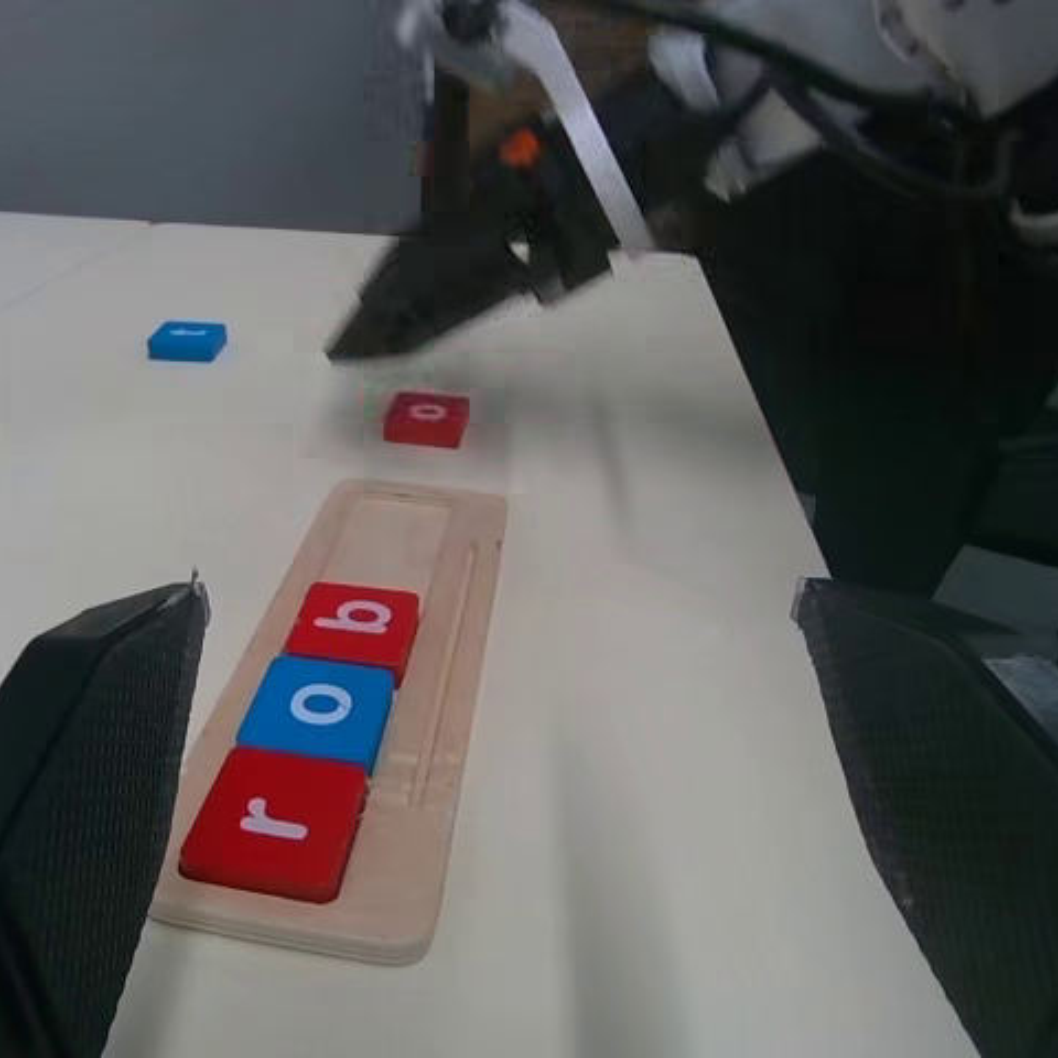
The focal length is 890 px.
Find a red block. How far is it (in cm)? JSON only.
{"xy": [274, 825], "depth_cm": 16.8}
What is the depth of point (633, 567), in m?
0.285
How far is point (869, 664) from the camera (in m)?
0.088
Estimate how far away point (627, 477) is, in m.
0.337
